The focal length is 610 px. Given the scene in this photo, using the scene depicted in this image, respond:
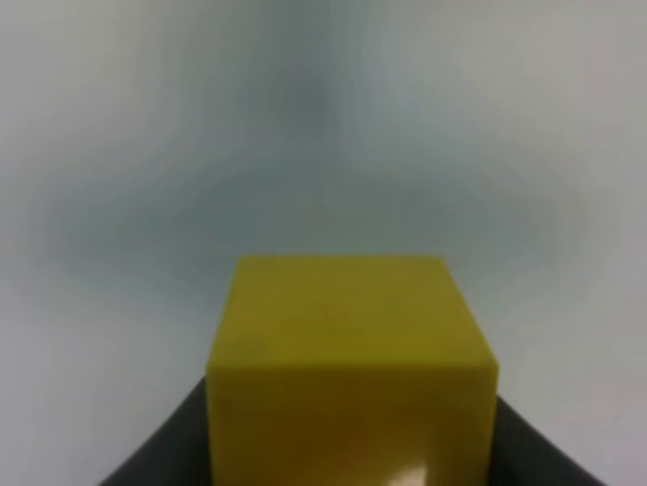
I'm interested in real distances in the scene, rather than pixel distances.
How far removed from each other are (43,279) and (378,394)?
5.24 inches

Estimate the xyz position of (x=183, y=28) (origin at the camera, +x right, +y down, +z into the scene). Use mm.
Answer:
(-39, -58, 165)

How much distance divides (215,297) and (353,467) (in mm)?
105

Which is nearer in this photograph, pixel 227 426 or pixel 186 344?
pixel 227 426

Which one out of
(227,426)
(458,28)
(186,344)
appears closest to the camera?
(227,426)

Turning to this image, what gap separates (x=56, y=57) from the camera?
16.6 centimetres

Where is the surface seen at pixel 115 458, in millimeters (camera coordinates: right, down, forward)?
(-69, 68, 201)

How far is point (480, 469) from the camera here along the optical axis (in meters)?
0.091

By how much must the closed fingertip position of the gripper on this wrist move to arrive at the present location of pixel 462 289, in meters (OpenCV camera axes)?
(0.038, -0.017, 0.064)

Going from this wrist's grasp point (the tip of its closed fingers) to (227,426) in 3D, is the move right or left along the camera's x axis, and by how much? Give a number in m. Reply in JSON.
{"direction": "left", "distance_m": 0.018}

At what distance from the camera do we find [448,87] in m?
0.171

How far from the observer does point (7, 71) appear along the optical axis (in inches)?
6.57

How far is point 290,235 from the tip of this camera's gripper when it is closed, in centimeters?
6.9

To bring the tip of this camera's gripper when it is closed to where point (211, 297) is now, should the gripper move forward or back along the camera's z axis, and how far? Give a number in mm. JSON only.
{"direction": "forward", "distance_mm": 63}

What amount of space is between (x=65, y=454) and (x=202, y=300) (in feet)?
0.230

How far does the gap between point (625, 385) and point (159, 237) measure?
6.03 inches

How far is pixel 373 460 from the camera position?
0.295 ft

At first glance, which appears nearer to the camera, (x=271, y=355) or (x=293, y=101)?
(x=271, y=355)

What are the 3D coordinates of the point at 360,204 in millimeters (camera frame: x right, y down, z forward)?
(9, -13, 180)

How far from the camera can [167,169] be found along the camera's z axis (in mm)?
175

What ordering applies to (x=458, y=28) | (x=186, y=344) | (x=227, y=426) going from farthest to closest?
(x=186, y=344), (x=458, y=28), (x=227, y=426)

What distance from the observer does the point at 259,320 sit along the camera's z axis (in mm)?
98

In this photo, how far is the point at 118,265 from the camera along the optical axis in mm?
183

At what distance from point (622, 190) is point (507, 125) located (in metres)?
0.040

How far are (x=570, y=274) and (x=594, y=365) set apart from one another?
32 millimetres

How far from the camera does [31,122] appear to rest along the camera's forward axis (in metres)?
0.171
